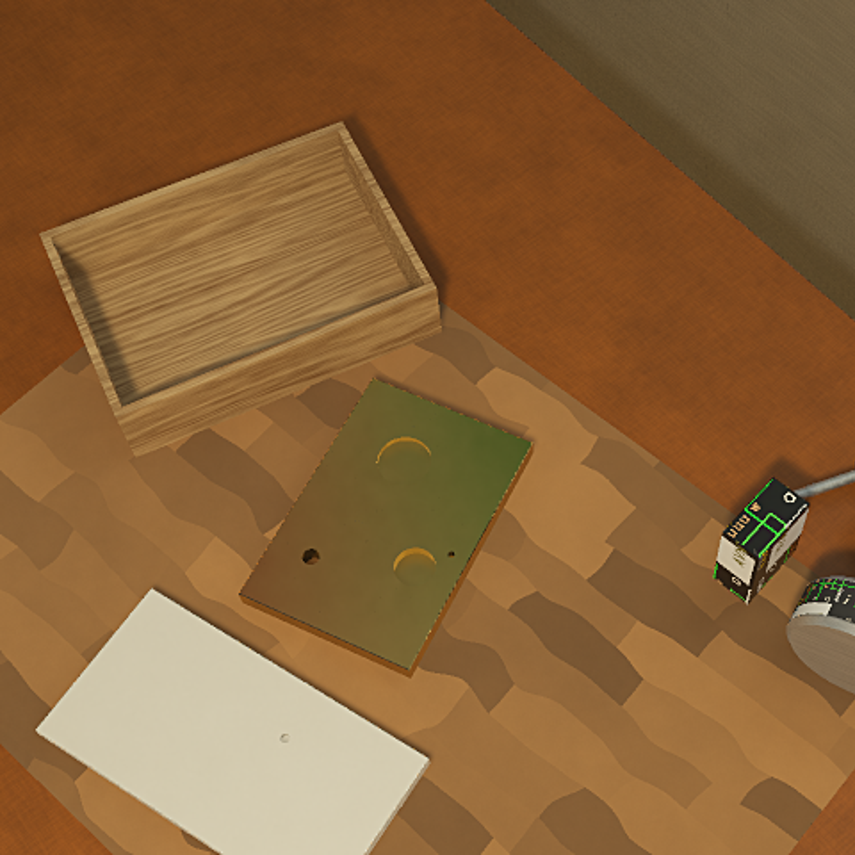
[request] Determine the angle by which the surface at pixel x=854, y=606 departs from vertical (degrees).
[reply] Approximately 74 deg.
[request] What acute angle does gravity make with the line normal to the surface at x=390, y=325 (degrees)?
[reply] Approximately 90 deg.
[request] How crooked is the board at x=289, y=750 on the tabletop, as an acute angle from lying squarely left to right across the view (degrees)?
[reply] Approximately 34 deg.
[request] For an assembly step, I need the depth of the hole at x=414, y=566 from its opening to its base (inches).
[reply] Approximately 0.3 inches.
